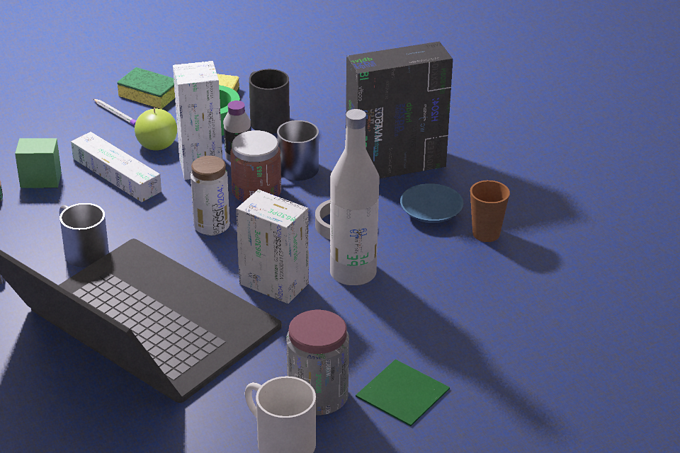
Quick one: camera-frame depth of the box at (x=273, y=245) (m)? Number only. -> 2.2
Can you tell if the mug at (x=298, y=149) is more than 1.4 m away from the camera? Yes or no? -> Yes
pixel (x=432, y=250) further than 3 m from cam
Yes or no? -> No
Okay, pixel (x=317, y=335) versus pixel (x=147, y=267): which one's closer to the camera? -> pixel (x=317, y=335)
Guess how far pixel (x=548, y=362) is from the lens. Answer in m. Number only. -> 2.2
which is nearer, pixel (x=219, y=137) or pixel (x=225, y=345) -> pixel (x=225, y=345)
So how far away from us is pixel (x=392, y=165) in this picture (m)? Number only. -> 2.5
